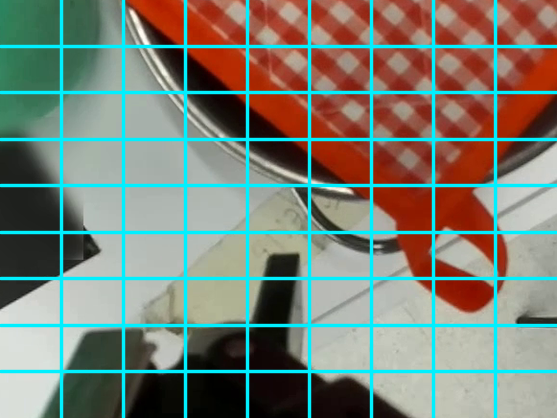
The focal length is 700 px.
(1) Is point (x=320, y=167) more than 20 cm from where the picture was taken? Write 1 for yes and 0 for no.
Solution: 0
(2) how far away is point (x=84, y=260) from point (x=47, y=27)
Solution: Best guess: 8.7 cm.
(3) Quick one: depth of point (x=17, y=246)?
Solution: The depth is 23.9 cm.
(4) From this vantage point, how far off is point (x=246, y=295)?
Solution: Maybe 23.7 cm.
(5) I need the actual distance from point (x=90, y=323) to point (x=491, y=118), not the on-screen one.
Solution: Estimated: 15.5 cm.
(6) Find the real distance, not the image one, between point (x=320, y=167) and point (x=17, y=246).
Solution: My estimate is 11.9 cm.
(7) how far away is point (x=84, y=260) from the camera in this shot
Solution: Approximately 23.9 cm.
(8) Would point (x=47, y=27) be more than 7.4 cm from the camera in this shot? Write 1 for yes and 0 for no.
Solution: 1
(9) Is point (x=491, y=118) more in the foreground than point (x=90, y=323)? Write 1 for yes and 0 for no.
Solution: 1
